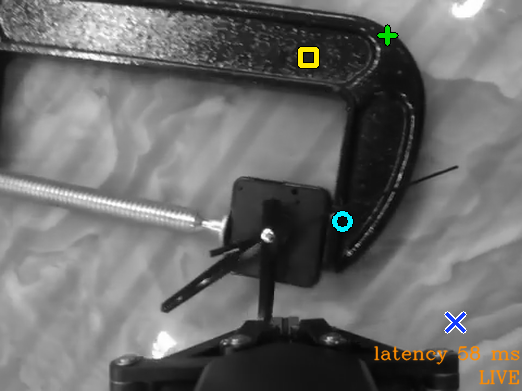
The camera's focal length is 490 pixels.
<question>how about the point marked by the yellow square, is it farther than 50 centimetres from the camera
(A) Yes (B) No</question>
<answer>B</answer>
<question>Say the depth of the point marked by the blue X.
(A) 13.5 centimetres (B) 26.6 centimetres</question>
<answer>B</answer>
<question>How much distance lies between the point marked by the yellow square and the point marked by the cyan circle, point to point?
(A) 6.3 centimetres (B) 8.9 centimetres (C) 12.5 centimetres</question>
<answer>B</answer>
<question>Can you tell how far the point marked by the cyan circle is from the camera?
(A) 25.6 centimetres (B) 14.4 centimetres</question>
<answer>A</answer>
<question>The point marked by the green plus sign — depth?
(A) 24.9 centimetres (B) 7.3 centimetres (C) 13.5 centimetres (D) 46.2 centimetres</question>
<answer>A</answer>
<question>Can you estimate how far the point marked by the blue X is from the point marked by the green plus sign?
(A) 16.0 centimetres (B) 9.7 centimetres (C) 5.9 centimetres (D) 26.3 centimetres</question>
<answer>A</answer>
